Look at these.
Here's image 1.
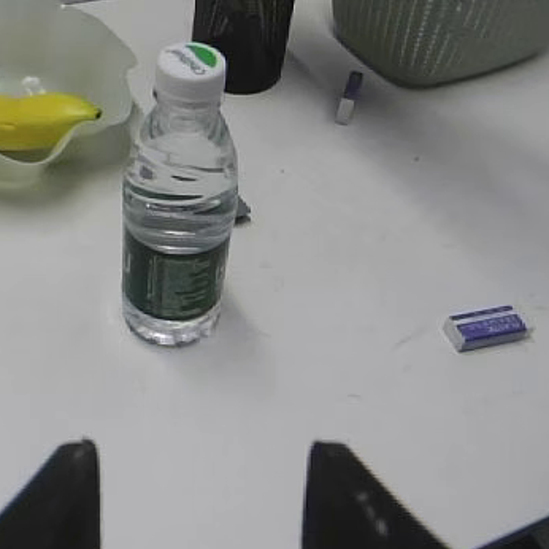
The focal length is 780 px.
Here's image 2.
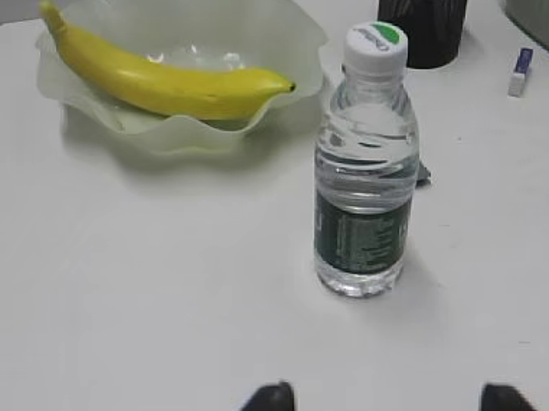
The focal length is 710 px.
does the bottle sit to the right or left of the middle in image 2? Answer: Right
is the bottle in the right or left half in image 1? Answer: Left
